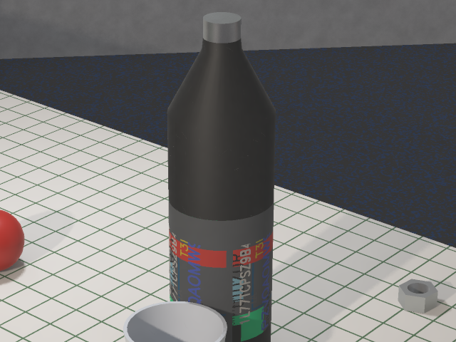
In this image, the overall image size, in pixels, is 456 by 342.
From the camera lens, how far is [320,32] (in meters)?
4.747

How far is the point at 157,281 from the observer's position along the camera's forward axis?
129.4cm

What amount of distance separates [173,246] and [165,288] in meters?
0.183

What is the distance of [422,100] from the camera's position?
169.50 inches

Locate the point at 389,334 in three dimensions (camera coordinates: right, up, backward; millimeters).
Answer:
(146, -148, -1207)

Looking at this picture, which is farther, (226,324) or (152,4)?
(152,4)

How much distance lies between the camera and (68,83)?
442.4 cm

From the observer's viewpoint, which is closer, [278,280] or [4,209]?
[278,280]

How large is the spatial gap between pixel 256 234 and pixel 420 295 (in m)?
0.228

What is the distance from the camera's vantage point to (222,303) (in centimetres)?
109.9

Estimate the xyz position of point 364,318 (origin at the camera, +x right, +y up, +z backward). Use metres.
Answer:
(0.127, -0.136, -1.233)

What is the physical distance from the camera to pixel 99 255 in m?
1.343

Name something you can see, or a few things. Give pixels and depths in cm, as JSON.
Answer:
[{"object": "bottle", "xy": [222, 184], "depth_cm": 105.5}]

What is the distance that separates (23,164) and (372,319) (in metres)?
0.510

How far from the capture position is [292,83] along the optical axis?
4442 mm

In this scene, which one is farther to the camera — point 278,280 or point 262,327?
point 278,280

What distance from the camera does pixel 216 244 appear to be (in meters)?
1.077

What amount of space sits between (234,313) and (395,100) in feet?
10.702
